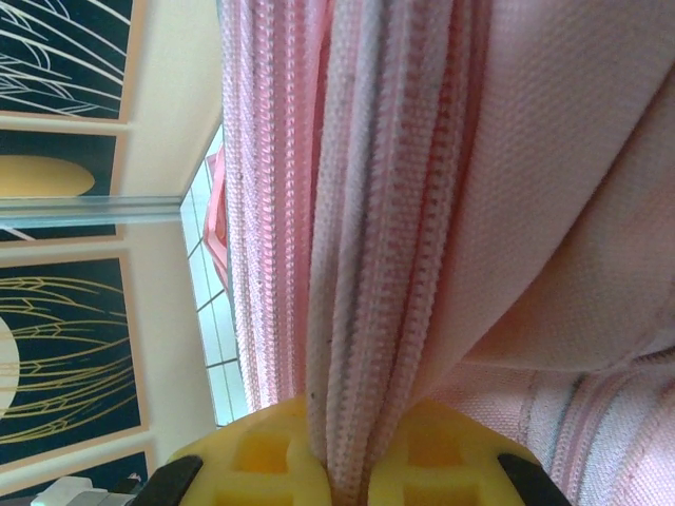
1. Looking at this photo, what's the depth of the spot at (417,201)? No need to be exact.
~6cm
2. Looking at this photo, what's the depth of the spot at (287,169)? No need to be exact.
~8cm
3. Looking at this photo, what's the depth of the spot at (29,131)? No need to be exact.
~54cm
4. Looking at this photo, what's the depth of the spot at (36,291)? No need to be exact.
~70cm
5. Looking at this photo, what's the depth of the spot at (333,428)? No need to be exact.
~7cm
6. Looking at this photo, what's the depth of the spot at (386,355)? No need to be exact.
~7cm
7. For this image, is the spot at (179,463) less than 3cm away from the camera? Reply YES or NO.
NO
